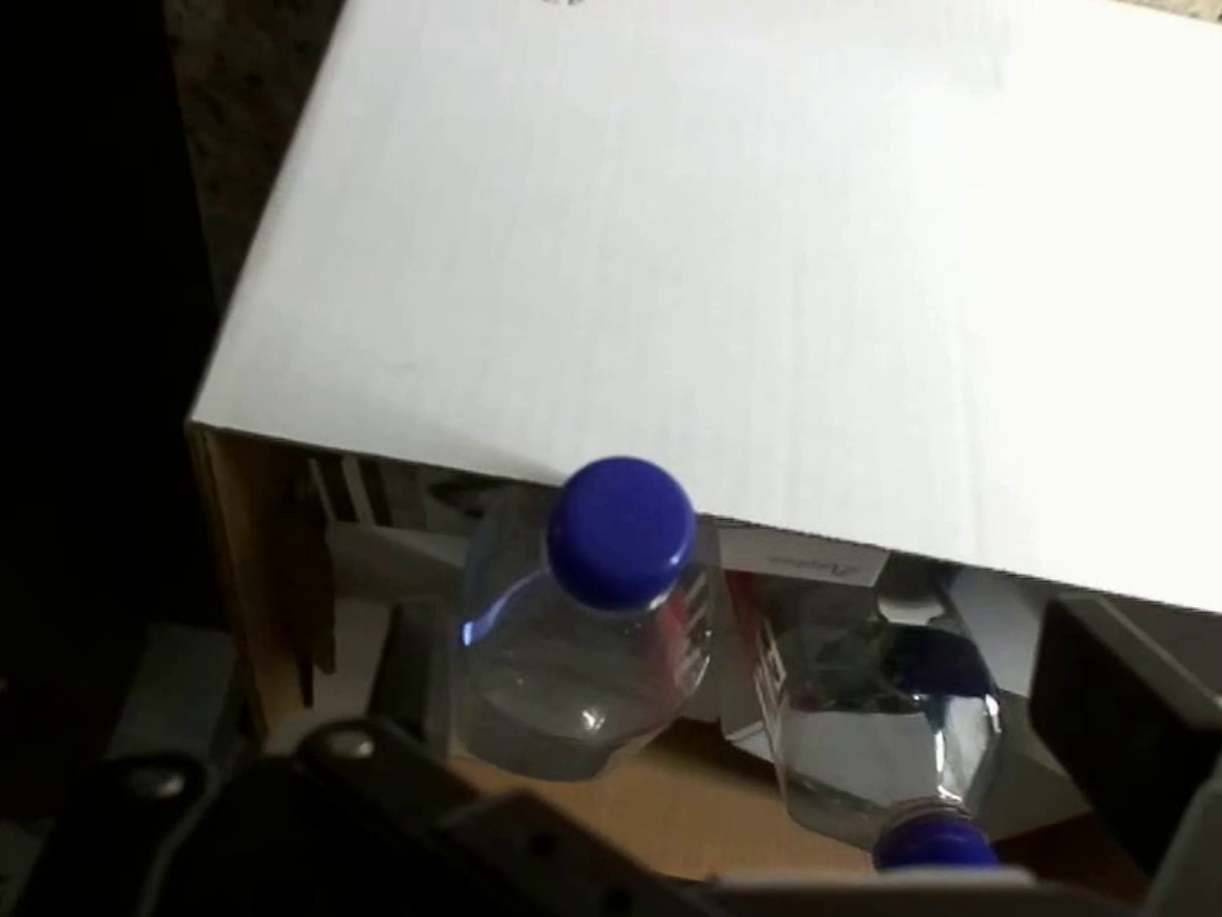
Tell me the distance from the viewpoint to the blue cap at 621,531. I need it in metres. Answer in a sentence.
From the viewpoint of this photo, the blue cap at 621,531 is 0.216 metres away.
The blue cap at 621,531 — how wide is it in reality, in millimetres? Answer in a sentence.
For the blue cap at 621,531, the width is 30 millimetres.
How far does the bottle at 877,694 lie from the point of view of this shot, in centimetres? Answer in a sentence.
Seen from the camera, the bottle at 877,694 lies at a depth of 31.9 centimetres.
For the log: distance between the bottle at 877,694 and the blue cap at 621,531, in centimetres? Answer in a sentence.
The actual distance between the bottle at 877,694 and the blue cap at 621,531 is close to 14.1 centimetres.
